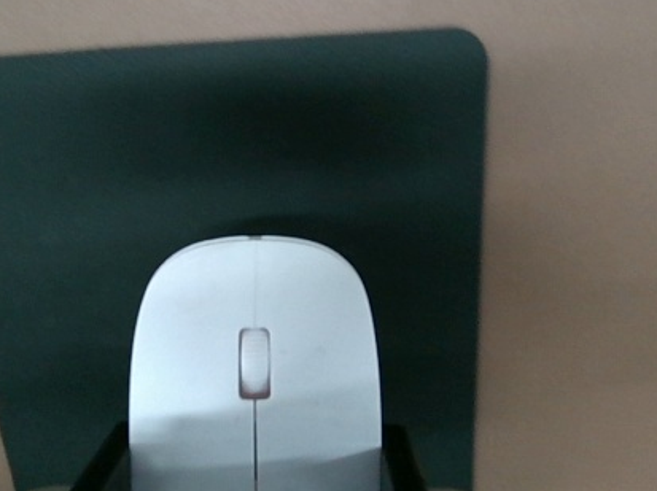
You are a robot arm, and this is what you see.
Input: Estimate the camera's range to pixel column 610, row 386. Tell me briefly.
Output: The depth of pixel column 610, row 386 is 216 mm.
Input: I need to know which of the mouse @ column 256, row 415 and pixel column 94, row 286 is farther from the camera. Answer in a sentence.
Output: Comparing the mouse @ column 256, row 415 with pixel column 94, row 286, the object at greater depth is pixel column 94, row 286.
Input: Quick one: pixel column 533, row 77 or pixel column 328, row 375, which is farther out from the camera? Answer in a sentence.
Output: Of pixel column 328, row 375 and pixel column 533, row 77, the camera is farther from pixel column 533, row 77.
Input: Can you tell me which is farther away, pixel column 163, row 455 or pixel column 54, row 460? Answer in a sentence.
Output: Of pixel column 163, row 455 and pixel column 54, row 460, the more remote from the camera is pixel column 54, row 460.
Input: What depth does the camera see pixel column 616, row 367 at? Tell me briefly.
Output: Pixel column 616, row 367 sits 213 mm from the camera.
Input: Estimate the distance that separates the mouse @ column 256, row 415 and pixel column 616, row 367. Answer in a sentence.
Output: Pixel column 616, row 367 lies at a distance from the mouse @ column 256, row 415 of about 135 mm.
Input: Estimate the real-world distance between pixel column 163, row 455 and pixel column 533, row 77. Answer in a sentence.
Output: Taking depth into account, pixel column 163, row 455 and pixel column 533, row 77 are 140 mm apart.
